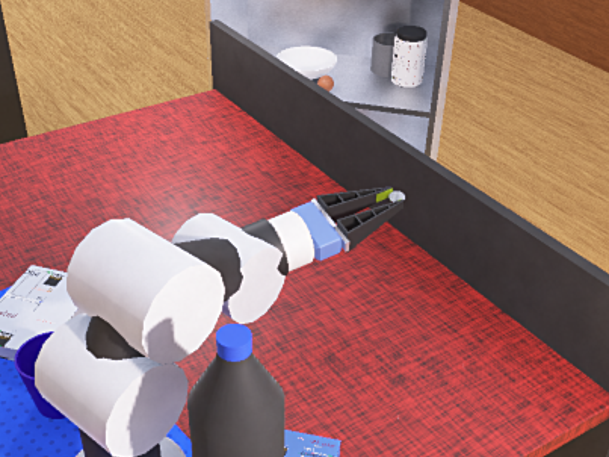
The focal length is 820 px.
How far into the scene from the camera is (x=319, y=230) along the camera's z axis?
1072 millimetres

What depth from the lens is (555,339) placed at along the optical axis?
112.6 cm

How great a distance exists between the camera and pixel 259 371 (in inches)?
27.51

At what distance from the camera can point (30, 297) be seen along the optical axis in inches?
45.79

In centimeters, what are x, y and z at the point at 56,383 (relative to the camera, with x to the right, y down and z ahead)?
(-24.1, 15.1, 78.3)

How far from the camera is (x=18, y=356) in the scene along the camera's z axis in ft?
3.23

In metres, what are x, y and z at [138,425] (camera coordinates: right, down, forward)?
(-0.161, 0.192, 0.781)

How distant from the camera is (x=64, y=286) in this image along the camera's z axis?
3.887 feet

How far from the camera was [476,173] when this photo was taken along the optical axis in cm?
284.4

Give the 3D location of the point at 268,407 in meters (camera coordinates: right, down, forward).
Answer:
(-0.031, 0.155, 0.701)

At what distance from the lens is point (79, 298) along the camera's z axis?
786 mm

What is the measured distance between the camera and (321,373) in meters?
1.09
